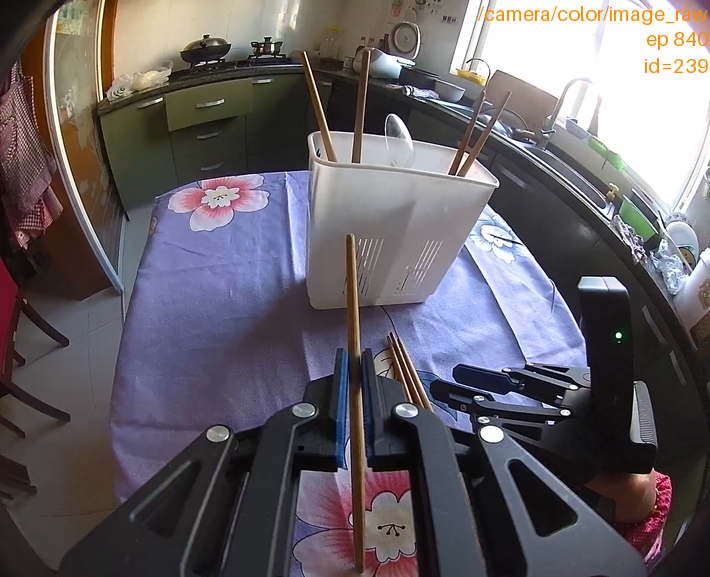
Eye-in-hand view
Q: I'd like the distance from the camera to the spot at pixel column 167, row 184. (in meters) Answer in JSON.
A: {"estimate_m": 1.320}
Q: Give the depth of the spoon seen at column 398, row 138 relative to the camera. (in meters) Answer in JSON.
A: {"estimate_m": 0.197}
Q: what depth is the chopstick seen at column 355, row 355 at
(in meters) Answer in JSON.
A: {"estimate_m": 0.119}
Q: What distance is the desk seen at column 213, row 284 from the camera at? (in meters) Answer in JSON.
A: {"estimate_m": 0.271}
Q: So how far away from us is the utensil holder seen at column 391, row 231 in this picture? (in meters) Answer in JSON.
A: {"estimate_m": 0.201}
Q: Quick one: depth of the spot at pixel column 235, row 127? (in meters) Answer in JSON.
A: {"estimate_m": 1.308}
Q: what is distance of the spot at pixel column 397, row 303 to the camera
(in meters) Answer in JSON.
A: {"estimate_m": 0.292}
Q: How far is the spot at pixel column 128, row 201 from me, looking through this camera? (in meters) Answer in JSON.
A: {"estimate_m": 1.210}
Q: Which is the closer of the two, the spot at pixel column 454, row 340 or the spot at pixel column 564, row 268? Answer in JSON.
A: {"estimate": "spot at pixel column 454, row 340"}
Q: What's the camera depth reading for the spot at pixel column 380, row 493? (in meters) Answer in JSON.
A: {"estimate_m": 0.171}
